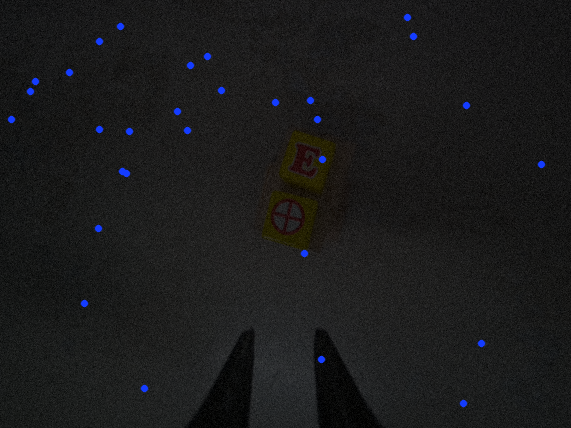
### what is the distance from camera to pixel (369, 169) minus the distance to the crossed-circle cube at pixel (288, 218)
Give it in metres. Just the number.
0.071

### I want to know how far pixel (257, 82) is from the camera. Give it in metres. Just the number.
0.239

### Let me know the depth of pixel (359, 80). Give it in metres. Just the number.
0.224

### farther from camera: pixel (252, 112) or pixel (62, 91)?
pixel (62, 91)

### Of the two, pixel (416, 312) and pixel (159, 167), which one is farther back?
pixel (159, 167)

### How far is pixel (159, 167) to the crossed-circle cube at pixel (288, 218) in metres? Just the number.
0.174

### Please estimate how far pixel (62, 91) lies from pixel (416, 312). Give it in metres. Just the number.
0.427

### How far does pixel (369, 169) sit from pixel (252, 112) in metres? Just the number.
0.124

